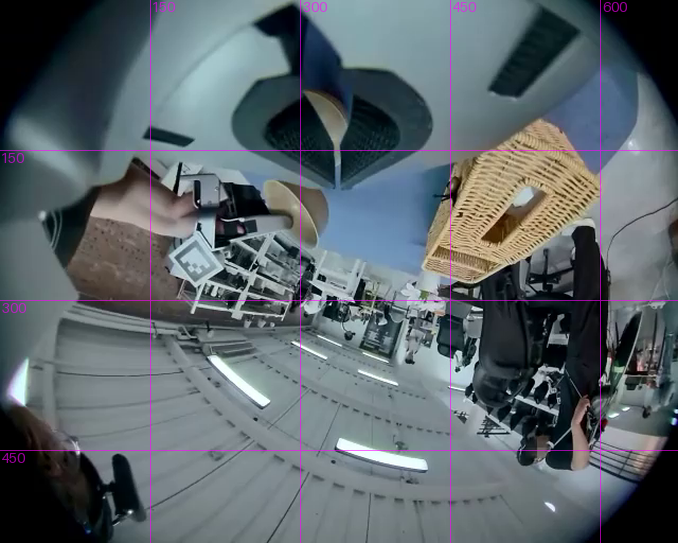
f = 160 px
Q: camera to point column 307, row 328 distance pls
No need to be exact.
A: In camera coordinates, point column 307, row 328 has a depth of 5.1 m.
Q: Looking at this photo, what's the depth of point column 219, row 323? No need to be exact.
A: The camera's distance to point column 219, row 323 comes out to 3.0 m.
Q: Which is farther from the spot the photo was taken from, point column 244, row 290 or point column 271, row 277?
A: In this photo, of point column 244, row 290 and point column 271, row 277, the more distant one is point column 271, row 277.
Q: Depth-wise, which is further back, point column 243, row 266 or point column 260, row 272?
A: Measured from the camera, the farther of point column 243, row 266 and point column 260, row 272 is point column 260, row 272.
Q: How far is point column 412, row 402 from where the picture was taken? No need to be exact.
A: From the lens, point column 412, row 402 is about 3.6 m away.
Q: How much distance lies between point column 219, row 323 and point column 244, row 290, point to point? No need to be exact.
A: Going straight from point column 219, row 323 to point column 244, row 290 covers 1.2 m.
